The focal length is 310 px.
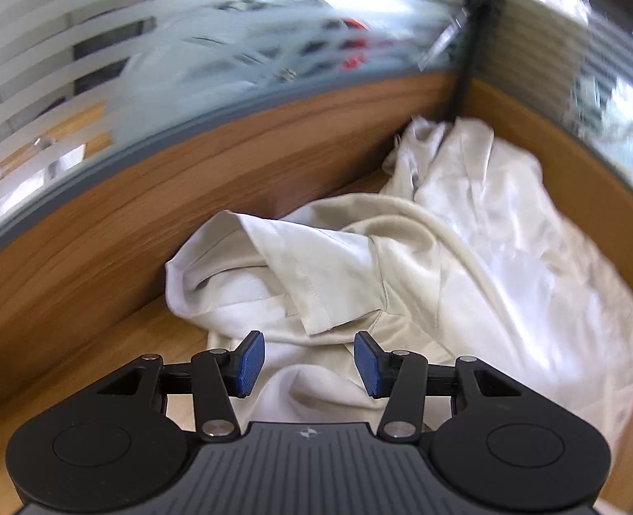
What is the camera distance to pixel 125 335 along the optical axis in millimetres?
208

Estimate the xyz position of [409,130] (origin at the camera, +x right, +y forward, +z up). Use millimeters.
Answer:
(101, 309, 139)

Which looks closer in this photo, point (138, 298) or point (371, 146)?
point (138, 298)

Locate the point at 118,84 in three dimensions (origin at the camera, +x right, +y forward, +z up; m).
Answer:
(-0.101, 0.116, 0.090)

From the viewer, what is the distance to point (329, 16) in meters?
0.172

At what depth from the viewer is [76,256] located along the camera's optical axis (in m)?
0.151

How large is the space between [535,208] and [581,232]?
0.108m

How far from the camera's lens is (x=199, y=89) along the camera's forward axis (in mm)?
151

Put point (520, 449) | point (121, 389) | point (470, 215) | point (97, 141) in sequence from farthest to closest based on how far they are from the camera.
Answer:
point (470, 215) → point (97, 141) → point (121, 389) → point (520, 449)

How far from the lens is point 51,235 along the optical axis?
0.129 m

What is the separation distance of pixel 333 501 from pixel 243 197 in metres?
0.220

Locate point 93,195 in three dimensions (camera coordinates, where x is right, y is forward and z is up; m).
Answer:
(-0.126, 0.140, 0.036)

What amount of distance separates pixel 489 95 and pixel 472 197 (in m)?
0.175

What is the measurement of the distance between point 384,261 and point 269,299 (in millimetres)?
91

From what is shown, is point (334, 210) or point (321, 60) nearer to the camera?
point (321, 60)

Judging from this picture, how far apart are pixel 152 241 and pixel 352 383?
0.169 metres

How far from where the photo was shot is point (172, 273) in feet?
0.725

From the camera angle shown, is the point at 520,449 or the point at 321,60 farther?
the point at 321,60

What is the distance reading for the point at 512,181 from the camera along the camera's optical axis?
285 mm

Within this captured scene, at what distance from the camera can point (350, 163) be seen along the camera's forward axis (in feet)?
0.979

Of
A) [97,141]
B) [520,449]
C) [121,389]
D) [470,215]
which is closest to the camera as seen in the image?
[520,449]

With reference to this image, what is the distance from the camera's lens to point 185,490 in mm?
38

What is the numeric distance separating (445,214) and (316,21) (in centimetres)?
19.1
